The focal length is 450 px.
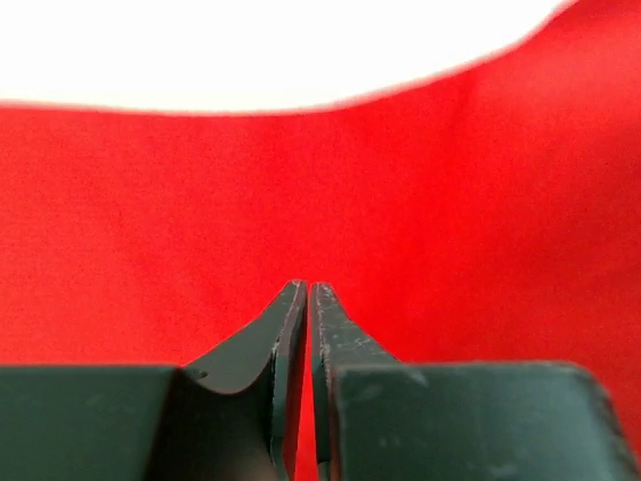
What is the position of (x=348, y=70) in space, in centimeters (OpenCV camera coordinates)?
(1.7, -10.7, 27.9)

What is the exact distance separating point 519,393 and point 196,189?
8.09 inches

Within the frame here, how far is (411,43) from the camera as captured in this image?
30.1cm

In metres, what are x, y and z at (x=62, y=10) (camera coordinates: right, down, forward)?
(-0.128, -0.113, 0.219)

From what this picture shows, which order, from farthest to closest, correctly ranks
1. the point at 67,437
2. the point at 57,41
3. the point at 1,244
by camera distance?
the point at 57,41
the point at 1,244
the point at 67,437

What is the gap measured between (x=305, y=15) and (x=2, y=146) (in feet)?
0.59

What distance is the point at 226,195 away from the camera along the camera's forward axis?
0.728 feet

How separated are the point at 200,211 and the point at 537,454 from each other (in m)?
0.20

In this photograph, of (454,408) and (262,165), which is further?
(262,165)

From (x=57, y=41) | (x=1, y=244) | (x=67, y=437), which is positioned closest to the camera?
(x=67, y=437)

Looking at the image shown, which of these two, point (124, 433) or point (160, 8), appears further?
point (160, 8)

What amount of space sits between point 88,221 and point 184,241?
44mm

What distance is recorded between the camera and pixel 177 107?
0.23 m

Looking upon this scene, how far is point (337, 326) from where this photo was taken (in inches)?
3.97

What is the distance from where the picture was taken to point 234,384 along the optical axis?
2.61 inches

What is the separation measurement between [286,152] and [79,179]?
10.0 centimetres

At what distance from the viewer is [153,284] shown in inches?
8.09

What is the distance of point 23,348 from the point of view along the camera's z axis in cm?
19.1

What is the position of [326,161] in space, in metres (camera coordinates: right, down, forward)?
(0.003, -0.042, 0.234)

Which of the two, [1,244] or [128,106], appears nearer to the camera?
[1,244]

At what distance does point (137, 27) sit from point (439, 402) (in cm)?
25.7

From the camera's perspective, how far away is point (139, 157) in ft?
0.71

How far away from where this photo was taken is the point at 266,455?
7.5 centimetres
